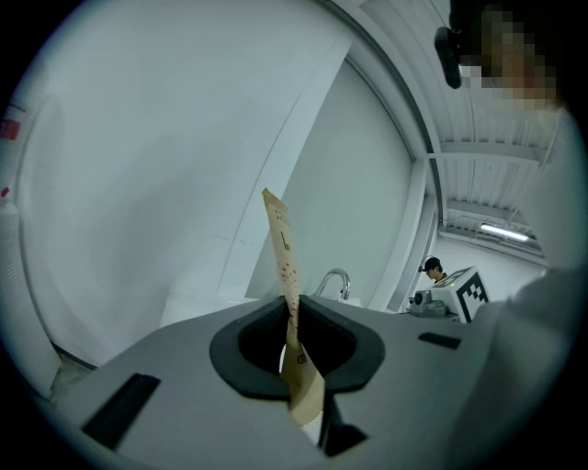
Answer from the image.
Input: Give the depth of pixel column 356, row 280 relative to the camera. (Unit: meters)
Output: 1.051
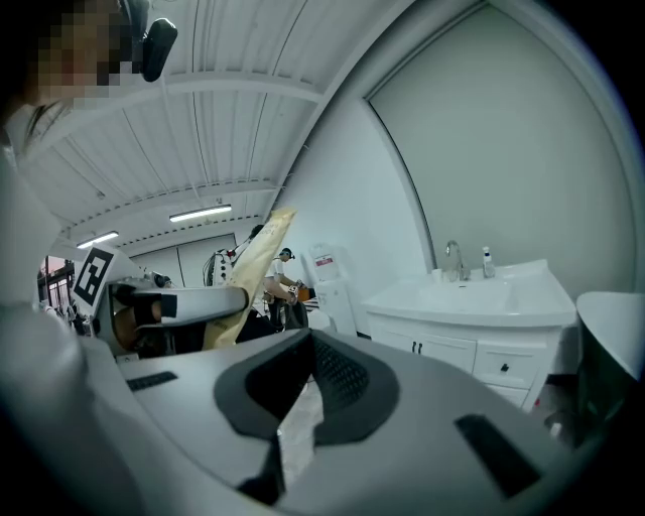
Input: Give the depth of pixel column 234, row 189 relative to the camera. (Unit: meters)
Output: 2.281
